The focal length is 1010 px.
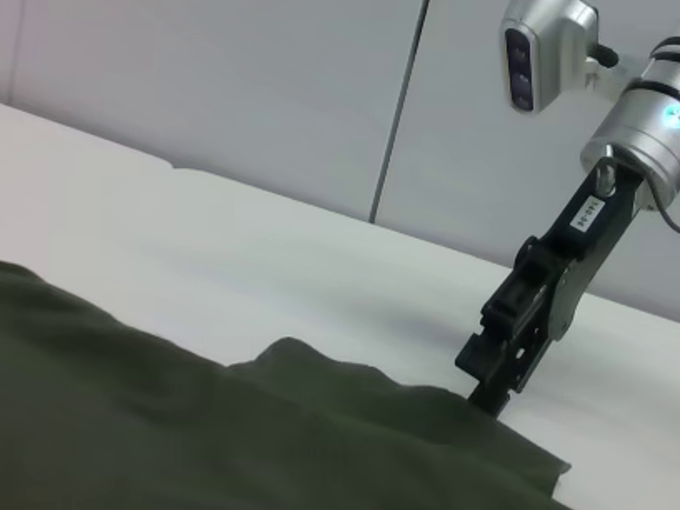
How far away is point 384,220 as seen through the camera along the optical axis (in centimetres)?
86.6

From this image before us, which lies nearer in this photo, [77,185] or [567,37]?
[567,37]

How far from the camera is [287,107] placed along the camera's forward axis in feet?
2.868

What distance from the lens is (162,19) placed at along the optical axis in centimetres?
89.3

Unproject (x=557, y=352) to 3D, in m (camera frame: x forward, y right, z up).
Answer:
(0.684, 0.146, -0.065)

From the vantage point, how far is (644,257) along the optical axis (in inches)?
31.74

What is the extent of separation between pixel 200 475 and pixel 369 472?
7.6 cm

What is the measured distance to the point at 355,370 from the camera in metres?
0.571

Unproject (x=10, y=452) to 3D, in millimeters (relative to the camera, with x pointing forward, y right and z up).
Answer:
(428, -135, -81)

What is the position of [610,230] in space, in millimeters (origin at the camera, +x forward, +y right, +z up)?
(530, 142, 13)

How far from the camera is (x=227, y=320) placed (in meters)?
0.605

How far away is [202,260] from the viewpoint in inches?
27.27

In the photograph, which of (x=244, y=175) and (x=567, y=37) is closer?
(x=567, y=37)

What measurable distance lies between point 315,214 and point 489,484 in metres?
0.424

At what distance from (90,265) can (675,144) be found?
1.162 ft

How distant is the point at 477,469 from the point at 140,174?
0.470 m

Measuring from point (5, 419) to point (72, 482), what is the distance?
2.13 inches

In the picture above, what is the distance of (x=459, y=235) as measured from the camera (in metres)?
0.852

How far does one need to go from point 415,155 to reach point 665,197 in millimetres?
342

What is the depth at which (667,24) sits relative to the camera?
30.02 inches

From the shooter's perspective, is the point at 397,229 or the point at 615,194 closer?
the point at 615,194
